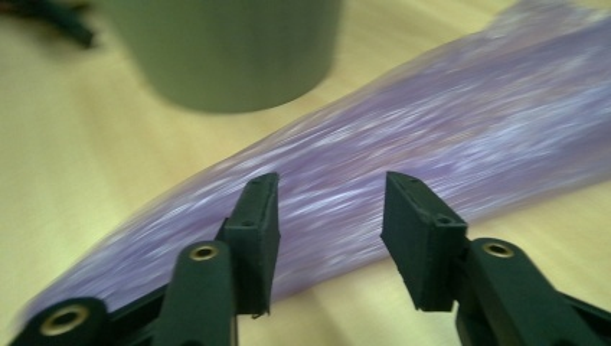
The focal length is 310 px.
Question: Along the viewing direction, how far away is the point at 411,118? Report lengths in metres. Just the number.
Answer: 0.207

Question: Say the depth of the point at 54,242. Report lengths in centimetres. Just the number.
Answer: 15.8

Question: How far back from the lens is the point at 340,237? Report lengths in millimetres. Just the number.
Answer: 159

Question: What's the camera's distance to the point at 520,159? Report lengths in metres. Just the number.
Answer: 0.189

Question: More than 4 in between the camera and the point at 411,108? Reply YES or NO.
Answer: YES

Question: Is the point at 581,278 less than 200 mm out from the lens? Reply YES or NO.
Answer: YES

